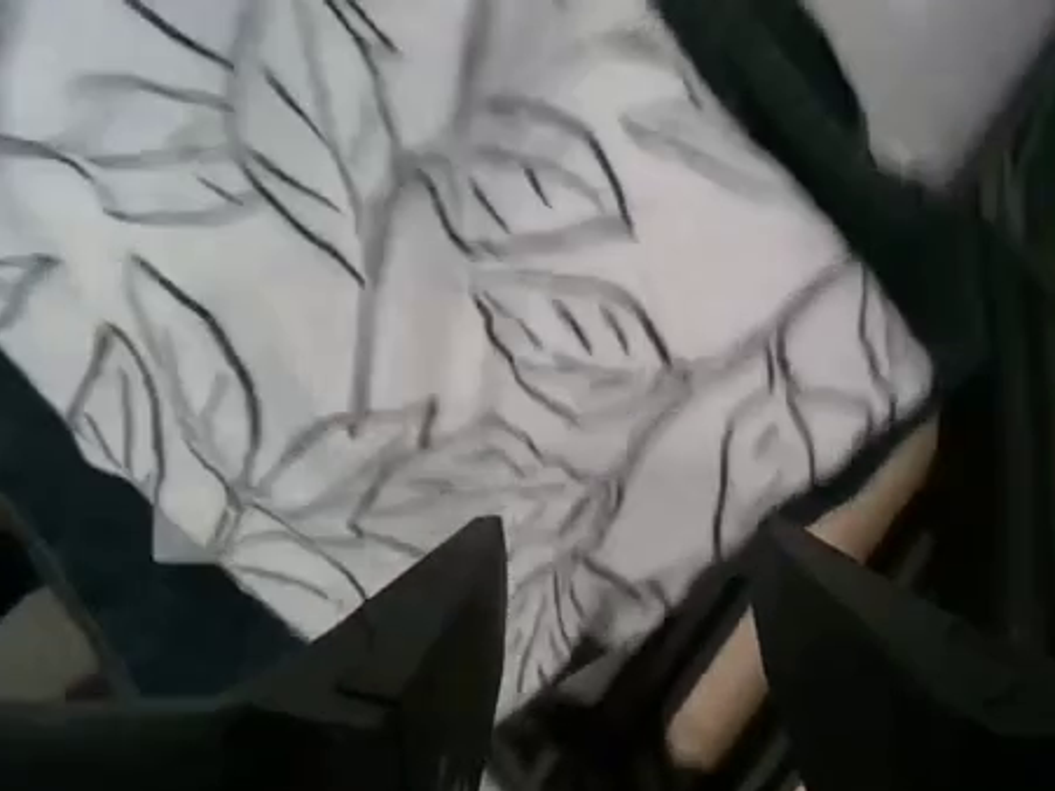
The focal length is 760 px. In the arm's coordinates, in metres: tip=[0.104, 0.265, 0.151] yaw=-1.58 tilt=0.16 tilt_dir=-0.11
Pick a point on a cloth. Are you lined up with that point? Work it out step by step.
Cloth: pixel (628, 352)
Spot straight below the gripper: (585, 409)
Gap right in the picture ≈ 0.012 m
Gap up in the picture ≈ 0.017 m
Picture right, in the arm's axes = (cos(yaw), sin(yaw)) = (cos(-1.58), sin(-1.58)) = (-0.009, -1.000)
Picture up, in the arm's axes = (-sin(yaw), cos(yaw)) = (1.000, -0.009)
Move = gap right × picture right + gap up × picture up = 0.012 × (-0.009, -1.000) + 0.017 × (1.000, -0.009) = (0.017, -0.012) m
Goal = tip + move = (0.104, 0.265) + (0.017, -0.012) = (0.121, 0.253) m
Distance to move = √(0.017² + (-0.012)²) = 0.021 m
Lined up (within 0.02 m)? 0.021 ≥ 0.02, so no
